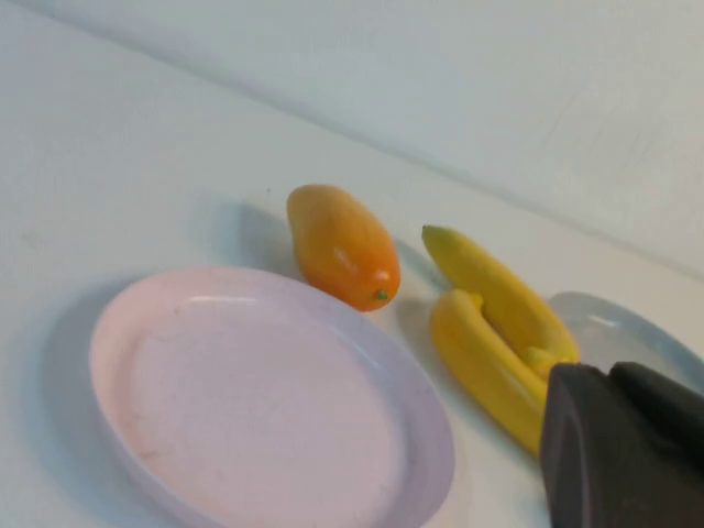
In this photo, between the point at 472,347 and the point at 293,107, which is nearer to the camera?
the point at 472,347

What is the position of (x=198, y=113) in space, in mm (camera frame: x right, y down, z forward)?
(-139, -154, 625)

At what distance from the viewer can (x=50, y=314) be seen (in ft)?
1.064

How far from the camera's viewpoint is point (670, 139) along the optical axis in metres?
0.784

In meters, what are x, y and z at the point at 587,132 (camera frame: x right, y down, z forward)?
(0.275, -0.168, 0.771)

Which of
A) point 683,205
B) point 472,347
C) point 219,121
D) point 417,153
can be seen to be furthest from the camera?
point 683,205

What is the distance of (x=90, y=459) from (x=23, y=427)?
2.9 cm

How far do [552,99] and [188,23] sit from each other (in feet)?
1.298

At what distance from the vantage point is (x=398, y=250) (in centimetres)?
56.3

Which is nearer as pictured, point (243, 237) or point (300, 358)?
point (300, 358)

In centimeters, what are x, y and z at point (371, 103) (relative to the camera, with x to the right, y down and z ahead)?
(2.5, -19.3, 73.5)

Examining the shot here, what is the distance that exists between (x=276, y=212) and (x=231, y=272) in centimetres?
14.6

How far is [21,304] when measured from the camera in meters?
0.322

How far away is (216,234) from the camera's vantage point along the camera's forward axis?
0.454m

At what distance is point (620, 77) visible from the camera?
0.728 m

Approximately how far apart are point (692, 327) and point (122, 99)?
0.629 m

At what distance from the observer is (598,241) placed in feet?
2.801

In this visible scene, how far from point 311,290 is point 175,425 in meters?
0.134

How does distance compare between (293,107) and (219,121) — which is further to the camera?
(293,107)

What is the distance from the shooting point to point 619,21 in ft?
2.259

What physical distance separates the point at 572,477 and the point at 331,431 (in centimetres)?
26.7

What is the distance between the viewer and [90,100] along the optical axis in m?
0.548

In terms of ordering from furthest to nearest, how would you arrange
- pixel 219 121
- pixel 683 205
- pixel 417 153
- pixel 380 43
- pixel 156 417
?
pixel 683 205 > pixel 417 153 > pixel 380 43 > pixel 219 121 > pixel 156 417
